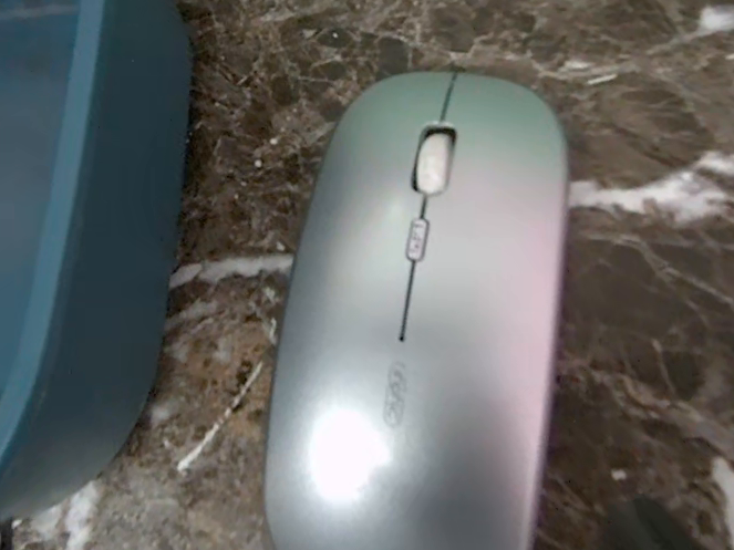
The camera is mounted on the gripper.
[INFO] the point at (488, 184) depth (from camera) (metres): 0.160
[INFO] line length the point at (455, 113) to the point at (372, 301) (metres): 0.044
[INFO] real distance the point at (713, 97) to the point at (678, 84) (metres): 0.008
[INFO] the point at (653, 159) → the point at (488, 184) length (metres): 0.042
[INFO] the point at (713, 97) z distance from camera (metres): 0.173
